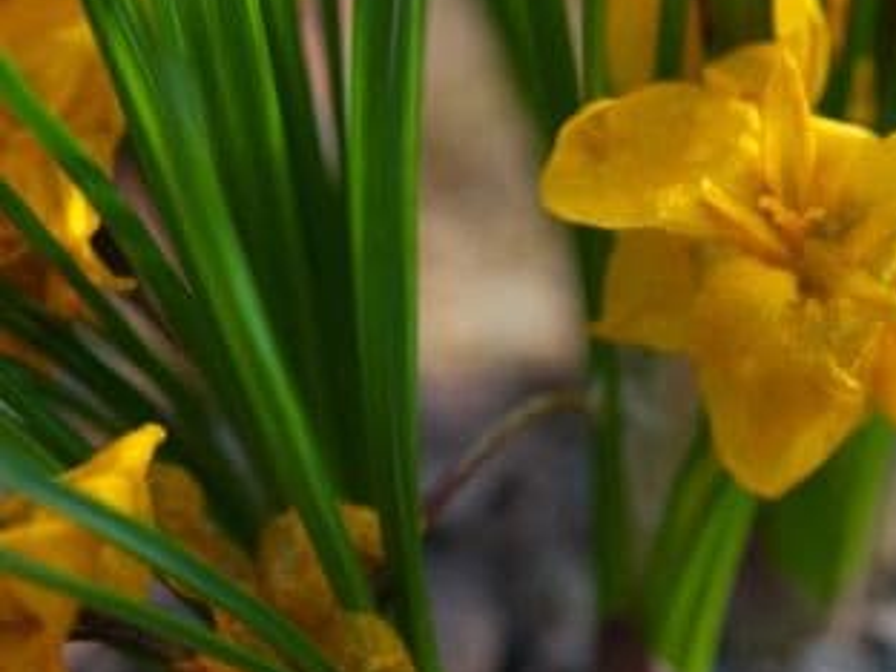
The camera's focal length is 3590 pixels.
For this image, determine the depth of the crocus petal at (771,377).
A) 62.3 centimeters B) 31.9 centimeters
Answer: B
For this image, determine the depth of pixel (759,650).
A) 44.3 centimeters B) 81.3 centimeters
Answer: A
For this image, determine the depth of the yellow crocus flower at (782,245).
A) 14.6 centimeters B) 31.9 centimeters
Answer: B
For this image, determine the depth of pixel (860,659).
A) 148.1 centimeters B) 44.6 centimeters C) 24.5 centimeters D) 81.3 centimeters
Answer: B
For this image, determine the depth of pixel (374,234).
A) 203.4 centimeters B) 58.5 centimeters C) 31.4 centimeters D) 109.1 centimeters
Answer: C
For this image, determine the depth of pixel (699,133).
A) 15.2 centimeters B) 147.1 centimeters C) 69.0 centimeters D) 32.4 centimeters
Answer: D
